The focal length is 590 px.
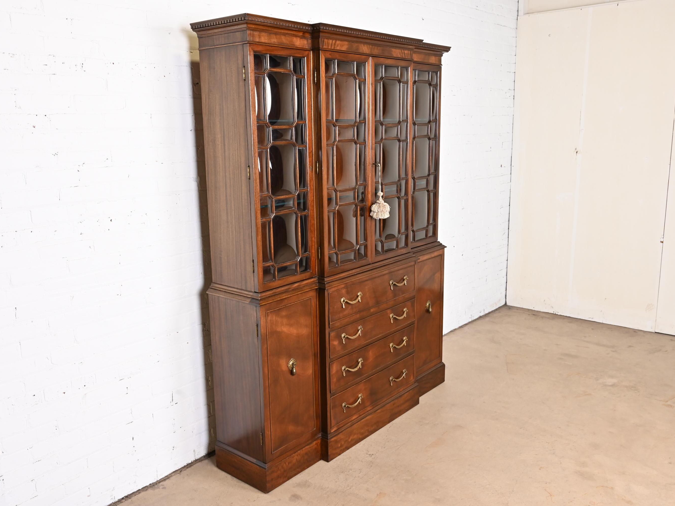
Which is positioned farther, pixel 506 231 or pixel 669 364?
pixel 506 231

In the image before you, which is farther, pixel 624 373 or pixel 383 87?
pixel 624 373

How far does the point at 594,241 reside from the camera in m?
5.01

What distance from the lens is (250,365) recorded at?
270cm

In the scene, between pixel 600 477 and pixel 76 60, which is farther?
pixel 600 477

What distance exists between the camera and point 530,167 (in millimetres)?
5305

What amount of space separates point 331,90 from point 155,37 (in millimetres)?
822

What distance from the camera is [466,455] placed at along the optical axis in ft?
9.95

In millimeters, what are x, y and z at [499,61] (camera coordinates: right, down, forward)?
(1386, -1642, 5015)

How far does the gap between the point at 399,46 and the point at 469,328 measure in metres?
2.65

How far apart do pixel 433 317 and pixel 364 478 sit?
1260 millimetres

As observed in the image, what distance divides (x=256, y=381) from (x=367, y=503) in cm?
74

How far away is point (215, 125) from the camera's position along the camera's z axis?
8.55 feet

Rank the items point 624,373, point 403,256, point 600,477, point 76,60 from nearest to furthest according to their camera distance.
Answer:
point 76,60 → point 600,477 → point 403,256 → point 624,373

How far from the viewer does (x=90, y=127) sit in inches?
95.5

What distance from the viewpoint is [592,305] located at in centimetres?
510

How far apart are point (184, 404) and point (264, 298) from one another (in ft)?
2.53

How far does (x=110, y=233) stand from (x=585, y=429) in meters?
2.71

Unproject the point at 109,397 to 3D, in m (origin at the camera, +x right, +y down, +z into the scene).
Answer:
(-1.01, 0.64, 2.61)

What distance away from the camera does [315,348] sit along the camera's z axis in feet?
9.59

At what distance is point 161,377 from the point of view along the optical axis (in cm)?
282

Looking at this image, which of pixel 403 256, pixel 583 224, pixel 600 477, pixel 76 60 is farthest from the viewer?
pixel 583 224

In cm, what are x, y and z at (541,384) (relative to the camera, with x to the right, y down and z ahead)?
(135, 87, 388)
